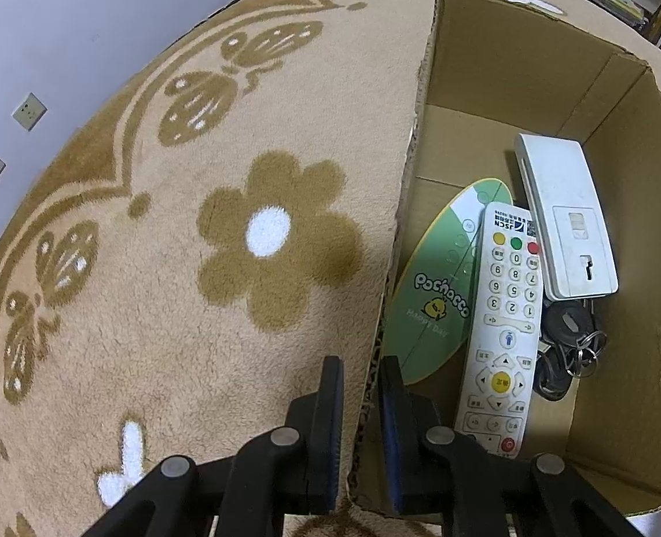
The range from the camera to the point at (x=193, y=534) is 6 centimeters.
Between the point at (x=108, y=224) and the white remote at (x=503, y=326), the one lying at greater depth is the point at (x=108, y=224).
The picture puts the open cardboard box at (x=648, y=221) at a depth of 14 centimeters.
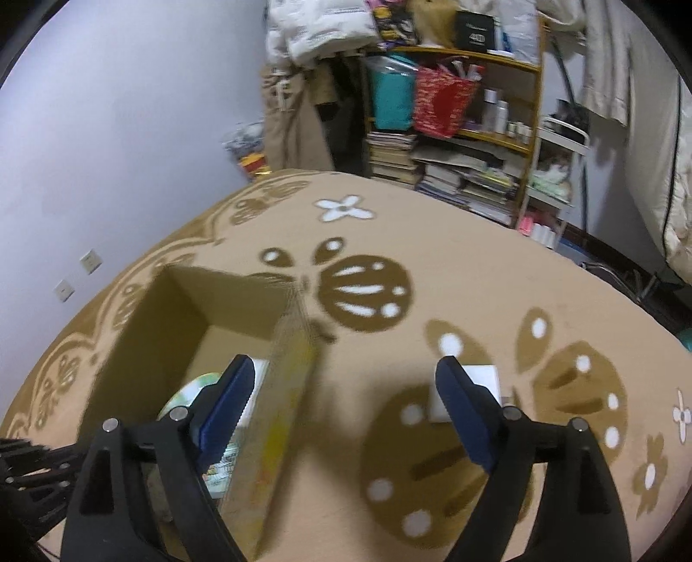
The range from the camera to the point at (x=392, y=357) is 26 centimeters.
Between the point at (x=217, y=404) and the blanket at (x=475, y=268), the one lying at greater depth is the blanket at (x=475, y=268).
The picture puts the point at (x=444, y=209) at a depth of 43 centimeters.
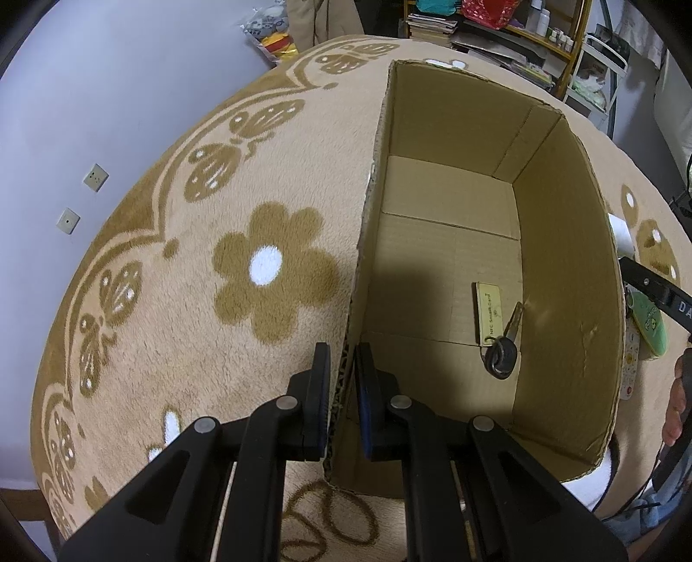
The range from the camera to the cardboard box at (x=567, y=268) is 14 centimeters.
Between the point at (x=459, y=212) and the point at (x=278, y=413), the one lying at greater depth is the point at (x=459, y=212).
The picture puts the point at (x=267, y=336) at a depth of 20 centimeters.
